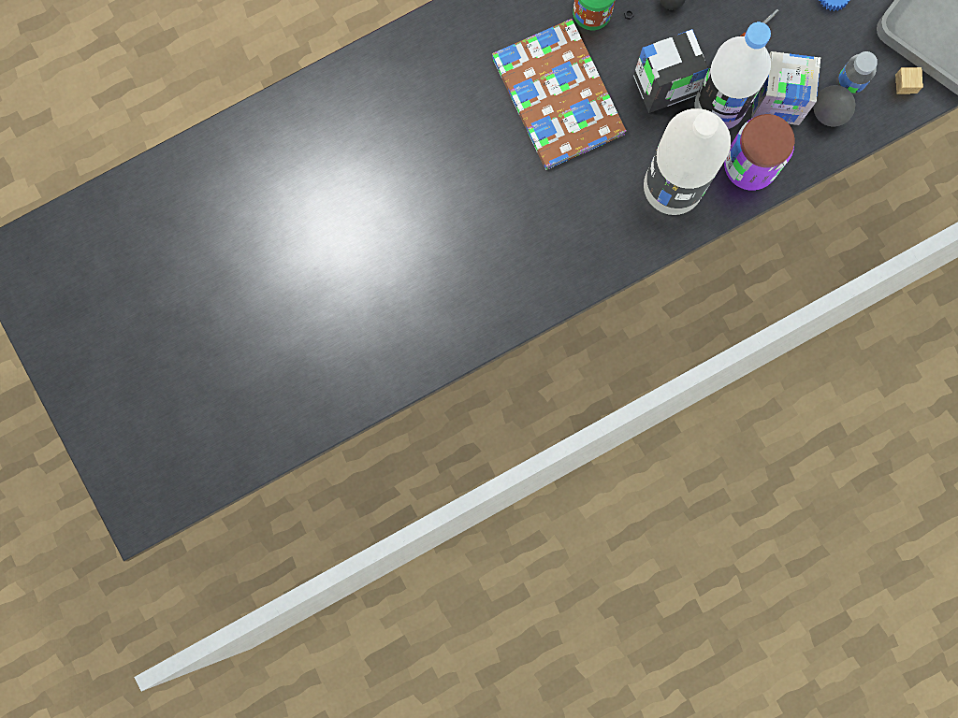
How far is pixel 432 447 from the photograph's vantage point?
285.0 cm

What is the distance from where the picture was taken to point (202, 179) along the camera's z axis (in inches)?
85.86

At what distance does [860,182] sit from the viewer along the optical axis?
9.591ft

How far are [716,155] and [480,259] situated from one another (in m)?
0.405

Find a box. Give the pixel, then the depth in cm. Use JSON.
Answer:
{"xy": [789, 87], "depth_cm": 208.4}

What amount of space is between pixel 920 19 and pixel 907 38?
0.036 meters

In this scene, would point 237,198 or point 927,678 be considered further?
point 927,678

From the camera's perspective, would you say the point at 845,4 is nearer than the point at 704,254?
Yes

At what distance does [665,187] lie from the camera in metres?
2.056

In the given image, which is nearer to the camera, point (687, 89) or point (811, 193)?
point (687, 89)

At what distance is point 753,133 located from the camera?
2057 mm

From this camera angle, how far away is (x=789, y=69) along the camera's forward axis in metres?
2.088

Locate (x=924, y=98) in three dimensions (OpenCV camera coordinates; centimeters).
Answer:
(65.8, -38.5, 220.1)

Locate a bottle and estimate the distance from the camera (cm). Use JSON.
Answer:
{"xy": [736, 75], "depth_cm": 198.8}

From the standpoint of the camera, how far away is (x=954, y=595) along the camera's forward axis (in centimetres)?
281.5

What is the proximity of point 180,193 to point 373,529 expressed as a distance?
35.21 inches

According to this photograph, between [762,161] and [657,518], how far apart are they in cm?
97.2

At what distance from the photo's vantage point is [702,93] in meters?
2.128

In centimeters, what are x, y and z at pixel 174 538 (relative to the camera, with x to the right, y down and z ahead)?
(-57.7, 34.1, 282.5)
